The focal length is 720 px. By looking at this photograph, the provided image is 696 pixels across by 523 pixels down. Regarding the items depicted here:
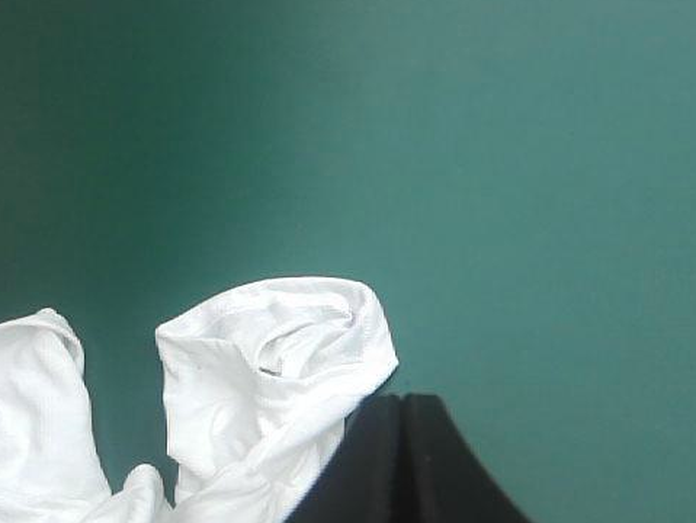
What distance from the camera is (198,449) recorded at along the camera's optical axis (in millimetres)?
414

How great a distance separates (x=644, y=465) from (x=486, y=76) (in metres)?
0.267

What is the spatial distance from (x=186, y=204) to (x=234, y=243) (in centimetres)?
4.2

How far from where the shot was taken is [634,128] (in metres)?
0.468

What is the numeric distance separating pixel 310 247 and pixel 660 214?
0.223m

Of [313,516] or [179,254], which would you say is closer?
[313,516]

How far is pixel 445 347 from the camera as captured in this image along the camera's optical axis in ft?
1.406

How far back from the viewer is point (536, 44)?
0.492m

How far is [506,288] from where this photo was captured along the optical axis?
0.439 meters

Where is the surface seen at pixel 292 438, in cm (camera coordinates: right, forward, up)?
(-3.1, 41.3, -10.1)

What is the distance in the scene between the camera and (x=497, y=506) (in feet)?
0.276

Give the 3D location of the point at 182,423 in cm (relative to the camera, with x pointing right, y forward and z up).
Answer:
(-9.5, 41.9, -9.3)

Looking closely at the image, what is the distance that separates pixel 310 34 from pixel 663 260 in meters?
0.280

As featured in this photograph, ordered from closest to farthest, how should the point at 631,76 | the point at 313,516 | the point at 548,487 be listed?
the point at 313,516, the point at 548,487, the point at 631,76

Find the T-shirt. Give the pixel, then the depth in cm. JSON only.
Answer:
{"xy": [252, 379], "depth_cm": 42.6}

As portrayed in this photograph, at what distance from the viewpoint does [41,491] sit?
0.410m

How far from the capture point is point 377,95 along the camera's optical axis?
1.594ft

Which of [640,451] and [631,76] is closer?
[640,451]
